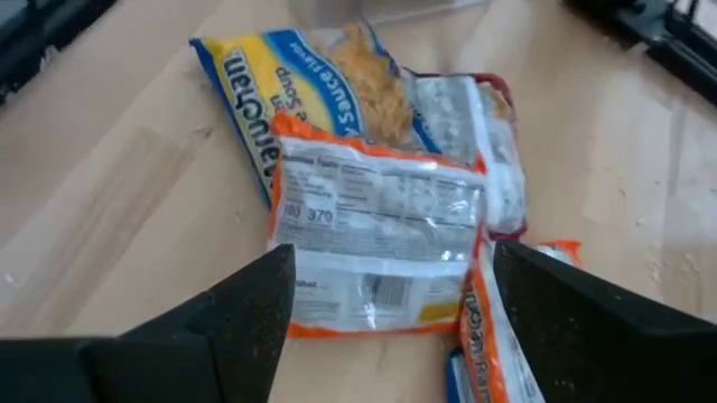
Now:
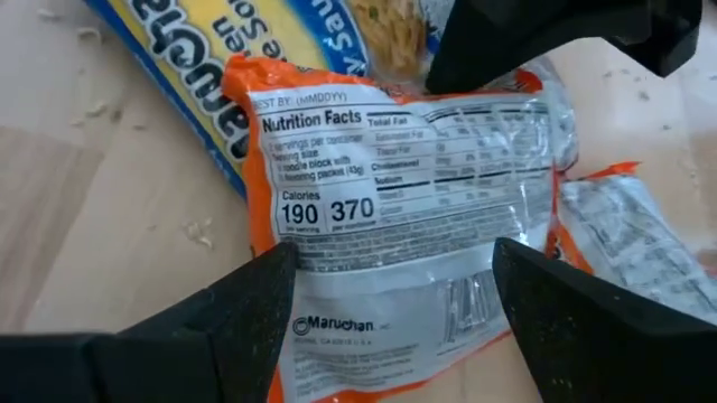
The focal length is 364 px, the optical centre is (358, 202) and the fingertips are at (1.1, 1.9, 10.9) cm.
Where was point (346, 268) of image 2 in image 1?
[307, 248]
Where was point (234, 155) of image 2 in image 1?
[265, 174]
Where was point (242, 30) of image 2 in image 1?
[286, 104]
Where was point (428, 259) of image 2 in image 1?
[356, 257]
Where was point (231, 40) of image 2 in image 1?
[278, 108]
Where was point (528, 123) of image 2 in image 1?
[457, 193]
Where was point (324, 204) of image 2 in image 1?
[304, 208]
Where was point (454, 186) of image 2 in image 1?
[387, 220]
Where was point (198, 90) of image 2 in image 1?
[254, 134]
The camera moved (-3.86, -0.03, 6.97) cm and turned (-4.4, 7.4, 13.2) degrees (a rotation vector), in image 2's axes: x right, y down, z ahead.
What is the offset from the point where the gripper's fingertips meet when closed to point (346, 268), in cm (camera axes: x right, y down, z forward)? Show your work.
Same point in image 1: (307, 248)
Lens distortion: small
With the camera's turn undone = (307, 248) rotated by (4.4, -7.4, -13.2) degrees = (268, 237)
Disparity in x = 268 − 346 = -78 px
Pixels from centre = 268 − 358 = -90 px
Depth = (focal length × move right − pixels from centre × move ahead) ÷ disparity = (364 × (-3.86) − (-90) × 6.97) ÷ (-78) = (-1405.04 − (-627.3)) ÷ (-78) = -777.74 ÷ (-78) = 10.0 cm
Right of the camera = (x − centre x) × depth ÷ focal length = (346 − 358) × 10.0 ÷ 364 = -0.3 cm
Down from the camera = (y − centre y) × depth ÷ focal length = (268 − 202) × 10.0 ÷ 364 = 1.8 cm
From the fingertips = (right, down, depth) − fingertips = (-0.3, 1.8, 10.0) − (1.1, 1.9, 10.9) = (-1.4, -0.1, -0.9) cm
Between the fingers? yes
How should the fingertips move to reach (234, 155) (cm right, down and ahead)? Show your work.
Same point in image 1: (265, 174)
Lens distortion: small
With the camera's turn undone = (265, 174) rotated by (4.4, -7.4, -13.2) degrees = (205, 173)
Disparity in x = 205 − 234 = -29 px
Pixels from centre = 205 − 358 = -153 px
Depth = (focal length × move right − pixels from centre × move ahead) ÷ disparity = (364 × (-3.86) − (-153) × 6.97) ÷ (-29) = (-1405.04 − (-1066.41)) ÷ (-29) = -338.63 ÷ (-29) = 11.7 cm
Right of the camera = (x − centre x) × depth ÷ focal length = (234 − 358) × 11.7 ÷ 364 = -4.0 cm
Down from the camera = (y − centre y) × depth ÷ focal length = (155 − 202) × 11.7 ÷ 364 = -1.5 cm
From the fingertips = (right, down, depth) − fingertips = (-4.0, -1.5, 11.7) − (1.1, 1.9, 10.9) = (-5.1, -3.4, 0.8) cm
Between the fingers? no
